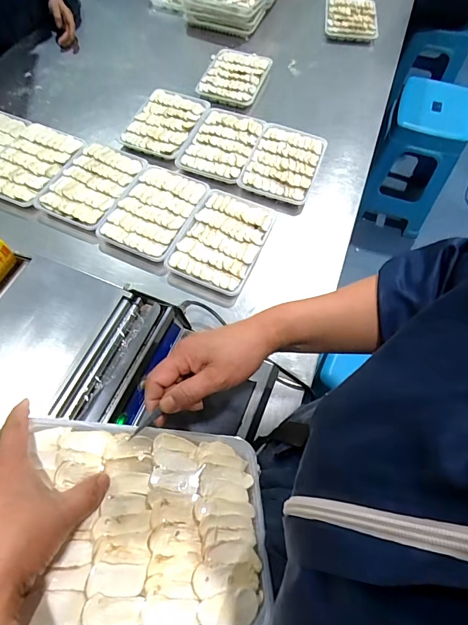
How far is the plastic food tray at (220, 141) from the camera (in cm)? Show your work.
Endpoints: (236, 114), (205, 177)
Actual size ≈ 16.9 cm
Size in pixels = √((236 - 205)² + (177 - 114)²) = 70 px
Focal length ≈ 380 px
Distance = focal length · actual size / size in pixels = 380 · 16.9 / 70 = 91.7 cm
